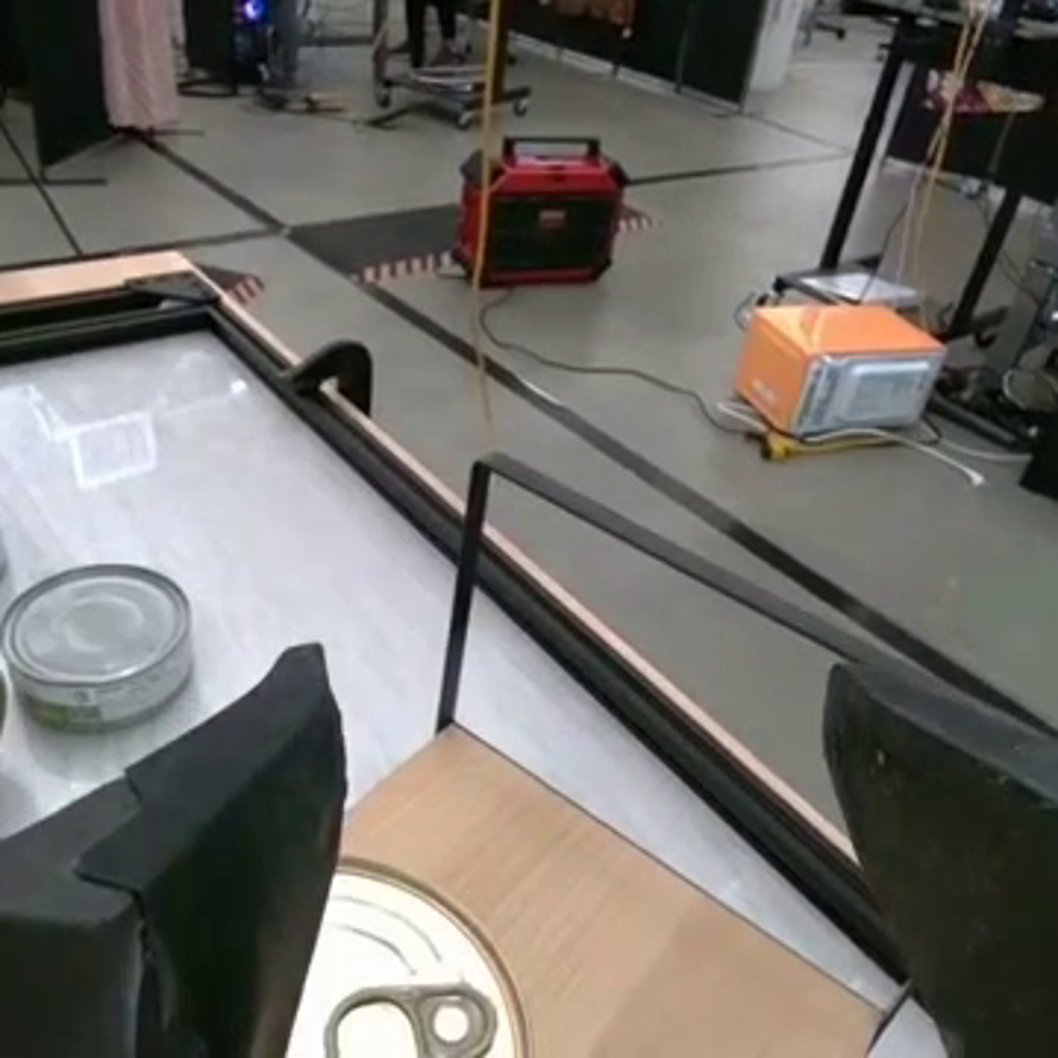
[request] Poking the grey-lidded tin at (98, 627) so it moves away from the image's vertical centre line: right or left side?
[reply] Right.
[request] Which way, right or left, is the correct direction to pan the camera to centre the grey-lidded tin at (98, 627)?
[reply] Left.
